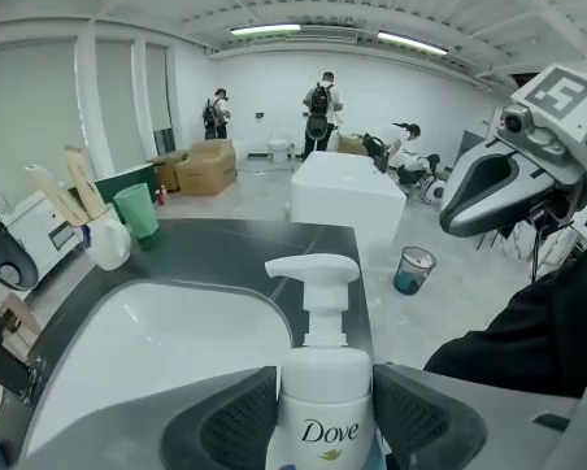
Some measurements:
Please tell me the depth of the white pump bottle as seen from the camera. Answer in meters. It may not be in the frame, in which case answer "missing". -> 0.07
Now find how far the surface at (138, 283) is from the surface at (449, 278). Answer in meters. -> 1.80
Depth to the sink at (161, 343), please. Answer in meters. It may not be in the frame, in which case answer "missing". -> 0.24
